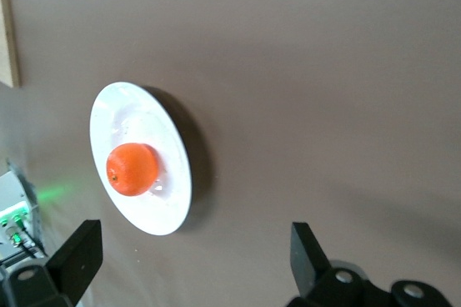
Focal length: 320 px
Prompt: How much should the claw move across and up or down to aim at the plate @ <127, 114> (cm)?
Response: left: 12.4 / up: 2.0

